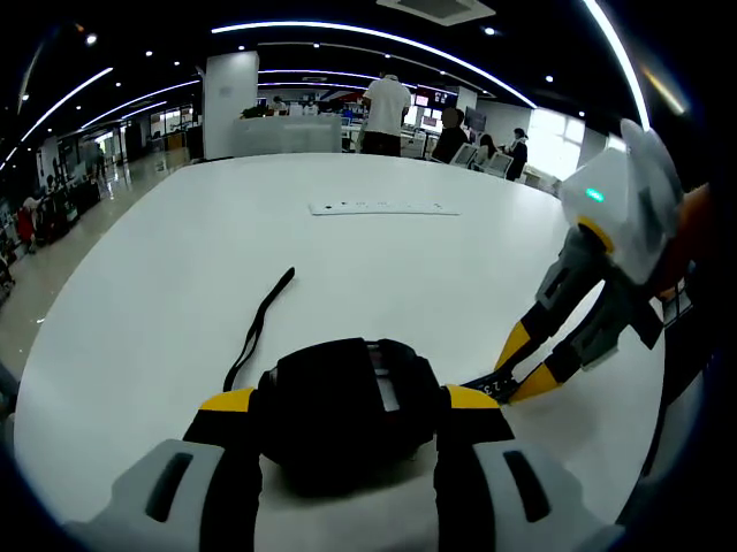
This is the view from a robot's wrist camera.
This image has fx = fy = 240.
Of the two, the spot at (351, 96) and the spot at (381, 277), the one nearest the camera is the spot at (381, 277).
